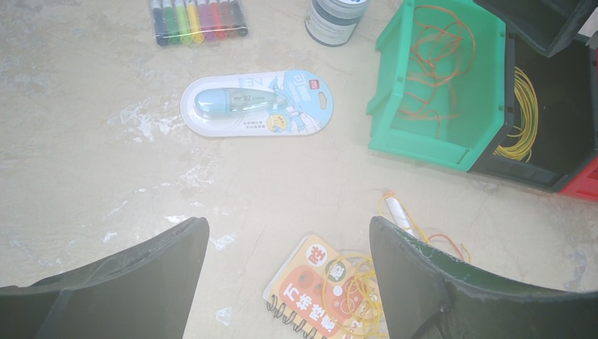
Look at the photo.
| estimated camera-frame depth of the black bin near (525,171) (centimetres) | 34 |
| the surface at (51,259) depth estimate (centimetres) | 27 |
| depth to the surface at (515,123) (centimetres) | 40 |
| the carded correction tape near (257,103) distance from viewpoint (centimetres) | 32 |
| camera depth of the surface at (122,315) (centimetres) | 8 |
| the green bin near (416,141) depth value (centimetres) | 32 |
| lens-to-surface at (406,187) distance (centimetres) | 35 |
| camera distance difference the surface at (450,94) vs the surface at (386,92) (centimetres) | 8 |
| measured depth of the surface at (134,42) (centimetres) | 33 |
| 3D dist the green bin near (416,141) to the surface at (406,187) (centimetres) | 6 |
